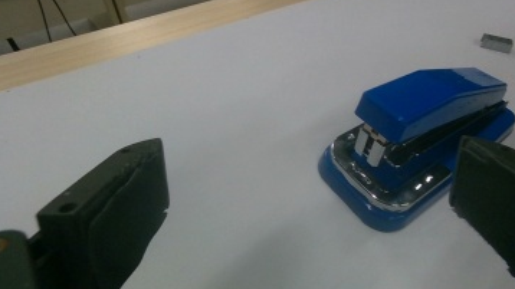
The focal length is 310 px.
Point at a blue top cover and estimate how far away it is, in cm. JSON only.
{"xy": [420, 101], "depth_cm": 13.6}
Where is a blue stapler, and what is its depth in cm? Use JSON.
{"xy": [386, 164], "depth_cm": 15.3}
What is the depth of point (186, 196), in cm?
16.6
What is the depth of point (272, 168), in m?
0.180
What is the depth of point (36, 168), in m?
0.175
